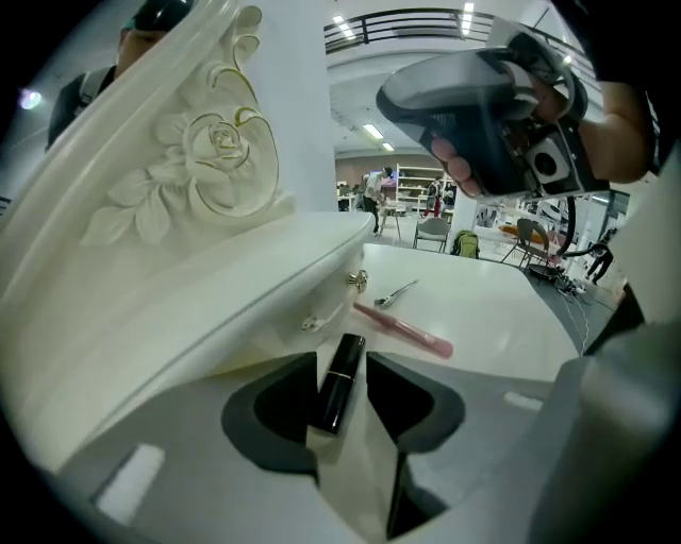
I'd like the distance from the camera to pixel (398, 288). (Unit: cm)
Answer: approximately 20.9cm
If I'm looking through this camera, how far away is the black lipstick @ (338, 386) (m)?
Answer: approximately 0.108m
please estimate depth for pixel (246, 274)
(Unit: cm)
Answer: approximately 8.2cm
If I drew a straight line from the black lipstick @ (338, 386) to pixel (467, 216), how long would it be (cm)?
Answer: approximately 254.4cm
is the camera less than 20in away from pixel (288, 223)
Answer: yes
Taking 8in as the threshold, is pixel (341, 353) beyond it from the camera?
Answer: no
